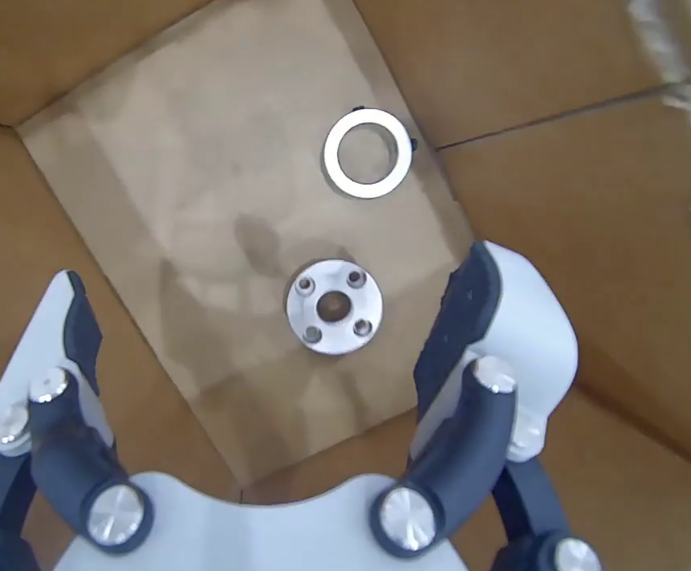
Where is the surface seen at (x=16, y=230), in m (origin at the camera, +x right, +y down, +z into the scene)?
(-0.163, -0.026, 0.161)

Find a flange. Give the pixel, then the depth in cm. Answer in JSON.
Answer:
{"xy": [336, 307], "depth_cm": 23.8}

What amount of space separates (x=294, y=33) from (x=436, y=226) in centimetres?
14.7

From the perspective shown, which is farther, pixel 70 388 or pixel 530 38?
pixel 530 38

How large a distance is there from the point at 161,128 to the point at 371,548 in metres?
0.232

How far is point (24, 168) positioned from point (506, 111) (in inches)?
10.11

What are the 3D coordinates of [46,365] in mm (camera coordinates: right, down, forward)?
(-68, 19, 77)

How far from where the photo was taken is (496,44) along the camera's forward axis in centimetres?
14.9

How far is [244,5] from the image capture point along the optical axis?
20.2 centimetres

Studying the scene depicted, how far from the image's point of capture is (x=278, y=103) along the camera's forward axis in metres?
0.218

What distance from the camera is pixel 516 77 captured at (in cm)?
15.0

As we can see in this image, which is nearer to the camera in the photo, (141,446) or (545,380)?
(545,380)

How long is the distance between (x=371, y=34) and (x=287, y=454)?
0.279m

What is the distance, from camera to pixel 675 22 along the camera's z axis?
0.311ft

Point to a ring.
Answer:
[370,157]

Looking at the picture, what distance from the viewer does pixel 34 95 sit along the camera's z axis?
0.178 metres

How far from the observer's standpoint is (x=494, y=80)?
162mm

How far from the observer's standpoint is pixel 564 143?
0.150m

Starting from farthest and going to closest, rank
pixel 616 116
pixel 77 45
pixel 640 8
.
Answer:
pixel 77 45, pixel 616 116, pixel 640 8
